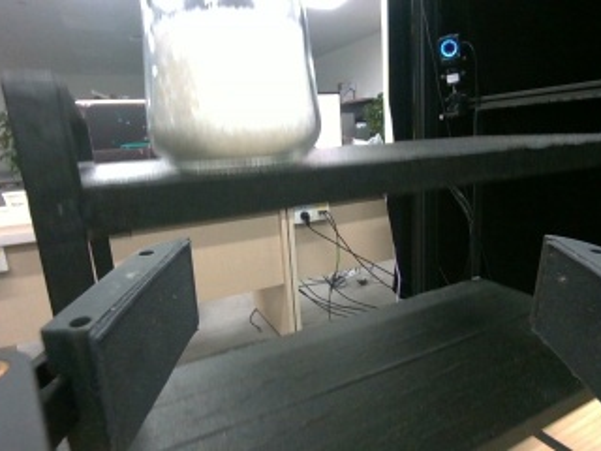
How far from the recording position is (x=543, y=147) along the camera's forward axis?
7.69 inches

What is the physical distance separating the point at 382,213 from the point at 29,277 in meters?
1.352

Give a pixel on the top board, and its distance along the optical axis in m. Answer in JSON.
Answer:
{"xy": [385, 170], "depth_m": 0.171}

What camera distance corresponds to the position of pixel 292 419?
0.253m

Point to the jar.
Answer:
(230, 79)

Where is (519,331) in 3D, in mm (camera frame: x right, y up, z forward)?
(183, -89, 326)

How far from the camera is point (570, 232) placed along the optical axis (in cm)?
108.9

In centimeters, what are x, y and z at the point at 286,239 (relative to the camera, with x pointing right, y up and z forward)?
(-5.3, -5.7, 167.2)

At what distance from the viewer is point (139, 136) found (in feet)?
6.164

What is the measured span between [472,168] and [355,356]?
189 mm

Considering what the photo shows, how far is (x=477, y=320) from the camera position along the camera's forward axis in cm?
35.2

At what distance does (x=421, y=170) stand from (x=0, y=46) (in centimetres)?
635.4

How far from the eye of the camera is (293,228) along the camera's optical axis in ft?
5.494

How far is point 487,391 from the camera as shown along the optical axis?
0.837 ft

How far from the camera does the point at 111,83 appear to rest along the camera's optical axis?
5.601m

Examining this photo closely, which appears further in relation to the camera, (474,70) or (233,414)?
(474,70)

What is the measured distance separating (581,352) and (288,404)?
0.215m

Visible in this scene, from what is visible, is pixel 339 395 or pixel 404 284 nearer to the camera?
pixel 339 395

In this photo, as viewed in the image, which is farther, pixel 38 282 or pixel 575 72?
pixel 38 282
